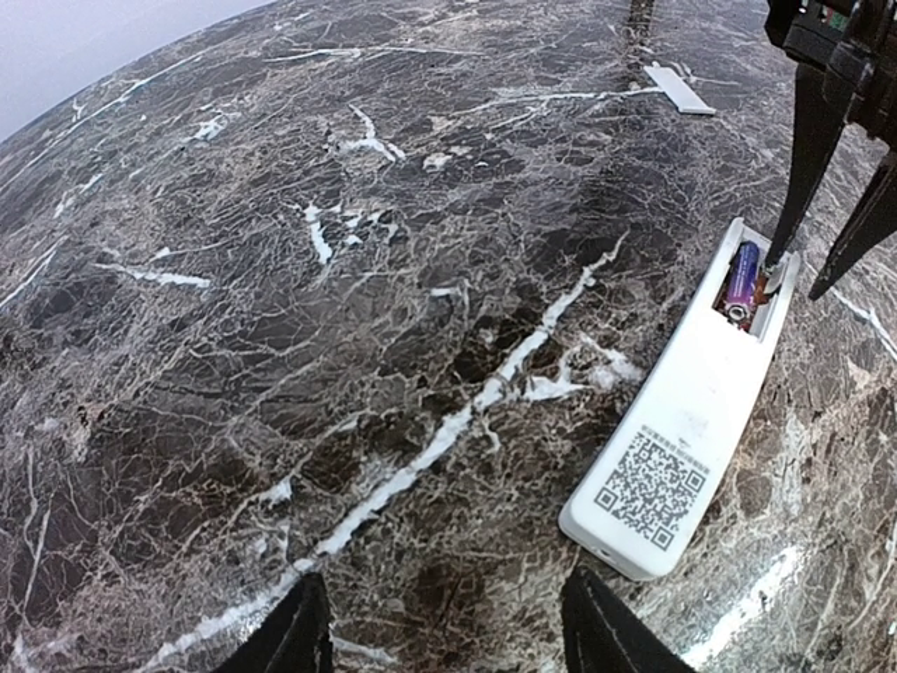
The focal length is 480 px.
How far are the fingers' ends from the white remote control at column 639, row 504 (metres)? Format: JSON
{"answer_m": 0.059}

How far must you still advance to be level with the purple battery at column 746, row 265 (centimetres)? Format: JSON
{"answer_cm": 9.3}

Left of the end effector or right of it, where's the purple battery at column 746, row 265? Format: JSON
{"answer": "right"}

